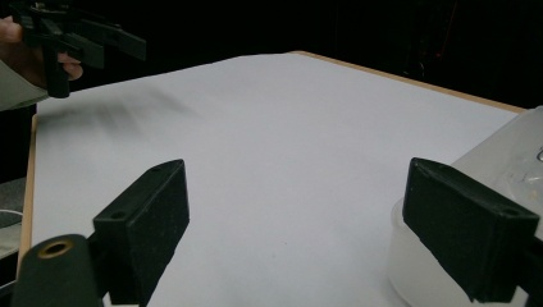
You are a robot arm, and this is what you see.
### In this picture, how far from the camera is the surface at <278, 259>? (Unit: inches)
7.5 in or so.

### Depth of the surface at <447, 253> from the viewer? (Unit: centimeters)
Its depth is about 7.7 cm.

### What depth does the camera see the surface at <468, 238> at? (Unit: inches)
Close to 2.8 in.

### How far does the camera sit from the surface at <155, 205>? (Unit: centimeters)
Maybe 7.2 cm.

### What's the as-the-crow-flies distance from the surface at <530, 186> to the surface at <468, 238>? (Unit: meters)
0.241 m or so.

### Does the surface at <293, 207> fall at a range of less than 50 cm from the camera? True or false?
True

